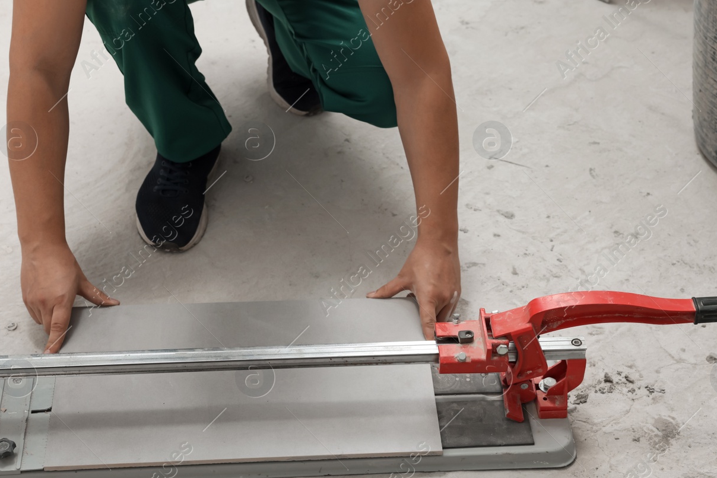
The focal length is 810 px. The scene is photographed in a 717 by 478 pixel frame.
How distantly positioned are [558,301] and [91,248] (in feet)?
3.38

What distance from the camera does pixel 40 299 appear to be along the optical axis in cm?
146

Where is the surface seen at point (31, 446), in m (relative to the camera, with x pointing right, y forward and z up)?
(-0.54, 1.34, -0.34)

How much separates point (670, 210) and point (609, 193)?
0.46ft

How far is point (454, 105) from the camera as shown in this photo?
1.47m

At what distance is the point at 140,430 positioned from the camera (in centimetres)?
136

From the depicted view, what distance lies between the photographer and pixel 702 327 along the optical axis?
1600mm

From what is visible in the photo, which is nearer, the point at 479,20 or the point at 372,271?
the point at 372,271

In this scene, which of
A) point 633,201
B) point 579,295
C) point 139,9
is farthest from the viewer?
point 633,201

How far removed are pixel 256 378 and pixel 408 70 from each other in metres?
0.61

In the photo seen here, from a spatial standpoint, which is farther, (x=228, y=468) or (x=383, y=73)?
(x=383, y=73)

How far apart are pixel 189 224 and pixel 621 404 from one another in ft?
3.11

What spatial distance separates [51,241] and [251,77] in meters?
0.87

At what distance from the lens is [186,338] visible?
1481 millimetres

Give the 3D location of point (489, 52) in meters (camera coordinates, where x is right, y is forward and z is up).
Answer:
(0.37, 2.29, 0.52)

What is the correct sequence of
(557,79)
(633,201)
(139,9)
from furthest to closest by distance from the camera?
1. (557,79)
2. (633,201)
3. (139,9)

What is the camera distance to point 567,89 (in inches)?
85.4

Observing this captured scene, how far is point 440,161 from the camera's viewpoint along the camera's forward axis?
1500 millimetres

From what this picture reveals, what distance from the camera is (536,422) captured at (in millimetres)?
1389

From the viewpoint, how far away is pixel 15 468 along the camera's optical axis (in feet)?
4.31

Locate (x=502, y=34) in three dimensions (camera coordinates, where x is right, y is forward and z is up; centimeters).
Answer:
(41, 235, 59)

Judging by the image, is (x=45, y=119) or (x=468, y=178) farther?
(x=468, y=178)

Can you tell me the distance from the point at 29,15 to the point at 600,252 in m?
1.20
